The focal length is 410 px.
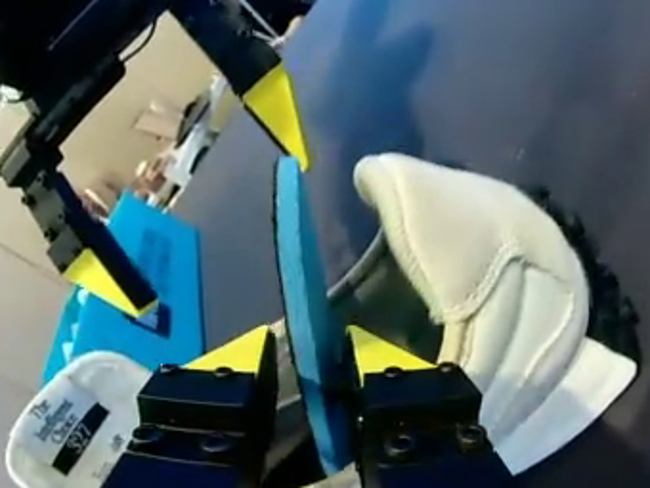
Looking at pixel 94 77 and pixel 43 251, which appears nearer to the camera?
pixel 94 77

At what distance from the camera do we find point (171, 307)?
448 millimetres

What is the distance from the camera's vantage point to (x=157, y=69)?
6.323 feet

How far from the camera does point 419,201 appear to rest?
0.308ft

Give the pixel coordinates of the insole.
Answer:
[310, 301]

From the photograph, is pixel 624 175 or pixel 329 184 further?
pixel 329 184

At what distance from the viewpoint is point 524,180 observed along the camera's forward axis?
0.203m

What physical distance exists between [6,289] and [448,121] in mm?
2272

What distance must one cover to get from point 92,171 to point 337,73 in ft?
7.242

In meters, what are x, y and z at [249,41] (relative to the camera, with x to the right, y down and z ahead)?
(-0.027, -0.073, 0.132)

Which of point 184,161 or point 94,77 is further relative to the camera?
point 184,161

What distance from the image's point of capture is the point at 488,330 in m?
0.092

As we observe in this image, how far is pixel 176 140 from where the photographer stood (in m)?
1.779

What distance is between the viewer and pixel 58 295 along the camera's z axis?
189.5 cm

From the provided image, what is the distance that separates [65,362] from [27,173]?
564mm

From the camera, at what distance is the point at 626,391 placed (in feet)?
0.388

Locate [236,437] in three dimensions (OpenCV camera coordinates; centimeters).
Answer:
(-1.7, 4.0, 7.5)

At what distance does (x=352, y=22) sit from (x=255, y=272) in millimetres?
396
